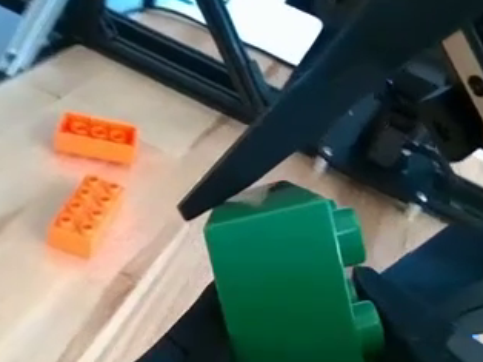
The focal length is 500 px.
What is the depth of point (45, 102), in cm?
46.6
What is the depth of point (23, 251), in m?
0.34
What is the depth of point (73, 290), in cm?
33.1
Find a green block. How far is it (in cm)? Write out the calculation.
Pixel: (288, 305)
Edges: (224, 318), (353, 287)
Size in the image = sqrt((353 - 224)^2 + (318 - 287)^2) = 133 px
Physical size: about 2.1 cm
Distance from the camera = focal length * physical size / size in the image = 500 * 2.1 / 133 = 7.9 cm
